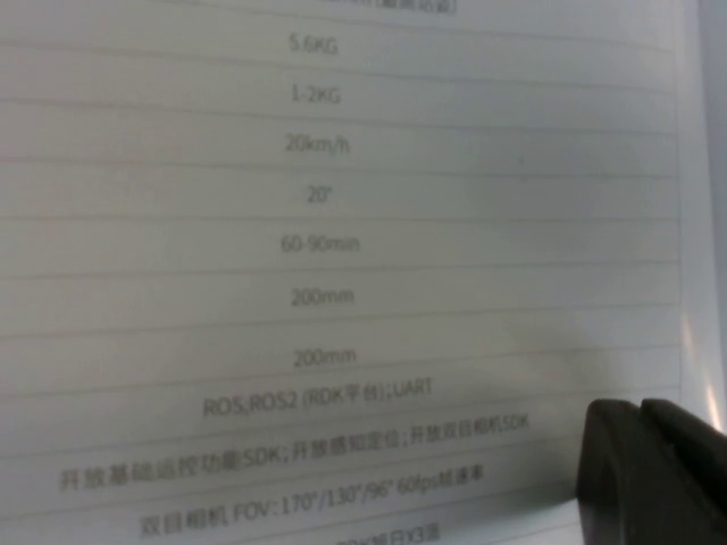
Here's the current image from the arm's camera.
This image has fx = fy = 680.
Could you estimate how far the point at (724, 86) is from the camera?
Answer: 5.5 inches.
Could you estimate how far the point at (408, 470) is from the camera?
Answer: 4.4 inches.
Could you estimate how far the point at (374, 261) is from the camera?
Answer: 4.4 inches.
